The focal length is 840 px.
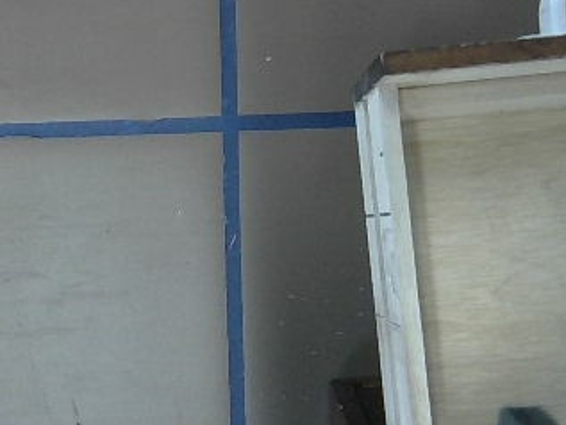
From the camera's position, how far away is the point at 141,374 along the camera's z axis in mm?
523

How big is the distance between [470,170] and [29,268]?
0.892 ft

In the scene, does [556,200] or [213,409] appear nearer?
[556,200]

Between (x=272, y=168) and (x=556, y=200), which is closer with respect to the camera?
(x=556, y=200)

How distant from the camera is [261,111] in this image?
1.681ft

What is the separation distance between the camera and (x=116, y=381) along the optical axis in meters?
0.523

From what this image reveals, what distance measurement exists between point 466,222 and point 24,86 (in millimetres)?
273

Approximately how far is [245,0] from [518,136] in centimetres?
18.5

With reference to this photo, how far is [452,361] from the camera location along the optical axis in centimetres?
41.0

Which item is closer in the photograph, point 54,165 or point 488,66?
point 488,66

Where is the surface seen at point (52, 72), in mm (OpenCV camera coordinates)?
(-141, -86, 500)

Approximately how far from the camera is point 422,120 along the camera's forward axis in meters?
0.414

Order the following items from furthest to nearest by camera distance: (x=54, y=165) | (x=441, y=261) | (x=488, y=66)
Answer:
1. (x=54, y=165)
2. (x=441, y=261)
3. (x=488, y=66)

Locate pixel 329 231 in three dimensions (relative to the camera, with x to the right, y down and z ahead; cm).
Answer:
(2.8, 1.2, 52.3)

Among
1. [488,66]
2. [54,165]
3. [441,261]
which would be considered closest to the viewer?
[488,66]

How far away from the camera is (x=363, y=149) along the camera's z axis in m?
0.404

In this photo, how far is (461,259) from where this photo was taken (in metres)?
0.413

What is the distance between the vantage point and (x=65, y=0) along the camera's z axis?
1.627 feet

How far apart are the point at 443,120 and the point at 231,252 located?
16.6 centimetres

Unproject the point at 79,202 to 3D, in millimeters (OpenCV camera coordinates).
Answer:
(-126, -6, 509)

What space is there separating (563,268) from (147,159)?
24.3 centimetres

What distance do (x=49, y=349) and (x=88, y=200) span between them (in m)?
0.098

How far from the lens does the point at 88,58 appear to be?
50.1cm
